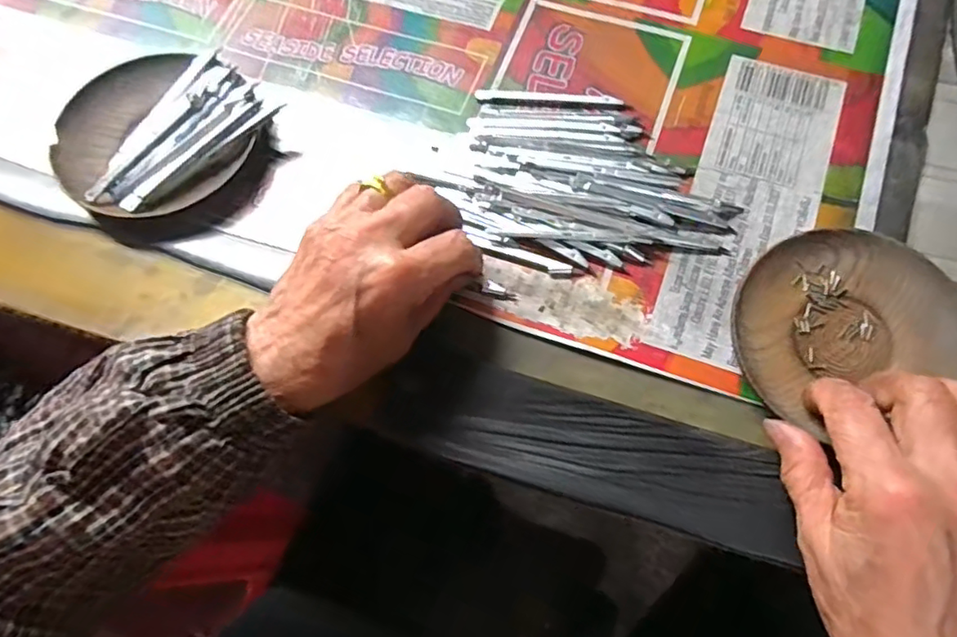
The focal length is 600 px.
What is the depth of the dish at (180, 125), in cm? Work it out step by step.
Edge pixels: (56, 119), (273, 119)
Physical span ≈ 12.8 cm
Span in the image = 273 − 56 = 217 px
Distance from the camera = focal length × physical span ÷ span in the image = 600 × 12.8 ÷ 217 = 35.4 cm
